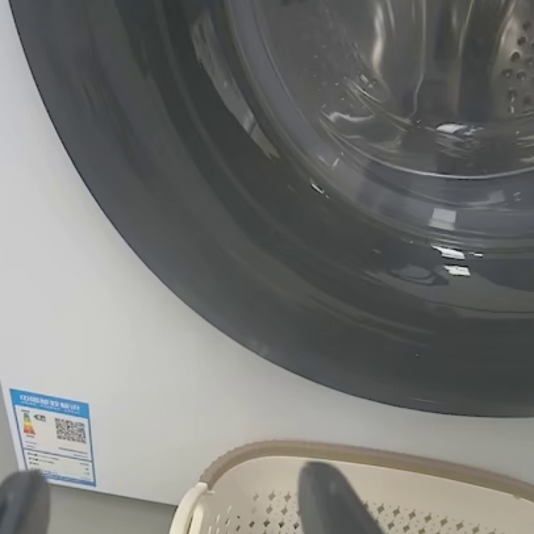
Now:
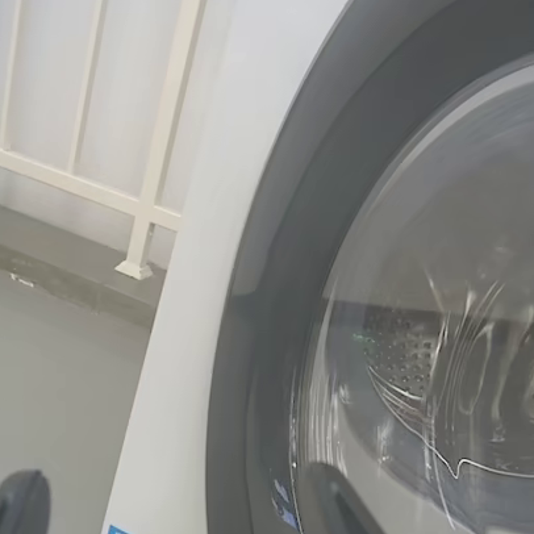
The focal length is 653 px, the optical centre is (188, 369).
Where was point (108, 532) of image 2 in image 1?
[11, 397]
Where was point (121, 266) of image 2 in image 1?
out of view
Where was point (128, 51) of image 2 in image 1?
out of view
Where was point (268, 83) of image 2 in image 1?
out of view
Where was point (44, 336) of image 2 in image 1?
out of view
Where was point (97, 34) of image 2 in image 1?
out of view
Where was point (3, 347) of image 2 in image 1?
out of view
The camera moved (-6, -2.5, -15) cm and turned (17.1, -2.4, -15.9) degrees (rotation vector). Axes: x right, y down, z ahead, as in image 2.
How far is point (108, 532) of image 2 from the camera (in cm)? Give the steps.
Same point in image 1: (11, 397)
Lens distortion: small
With the camera's turn undone = (11, 397) rotated by (-17.1, 2.4, 15.9) degrees = (4, 547)
Disparity in x = 4 - 108 = -104 px
Pixels from centre = 4 - 188 = -184 px
Depth = (focal length * move right - pixels from centre * move ahead) / disparity = (653 * (-6) - (-184) * (-15)) / (-104) = (-3918 - 2760) / (-104) = -6678 / (-104) = 64.2 cm
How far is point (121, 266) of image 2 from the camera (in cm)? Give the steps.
Same point in image 1: out of view, so can't triangulate
Depth by eye ~ 138.4 cm
